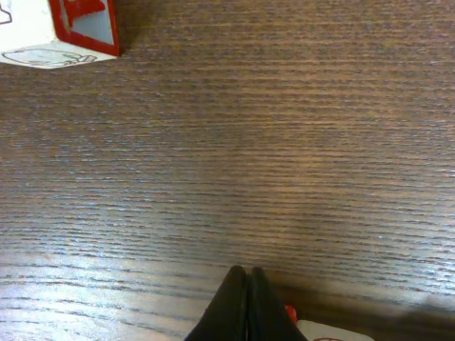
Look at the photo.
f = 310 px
Question: Estimate how much forward motion is left before the fingertips draw even with the red outline drawing near <2, 12>.
a: 0.048 m
b: 0.022 m
c: 0.010 m
d: 0.104 m
Answer: b

Question: Give the horizontal offset in the image from the fingertips to the red outline drawing near <2, 12>.
a: right: 0.067 m
b: left: 0.067 m
Answer: b

Question: How far above or below the gripper's pointing line does the red outline drawing near <2, 12> sit in the in-hand camera?
a: down: 0.075 m
b: up: 0.075 m
Answer: b

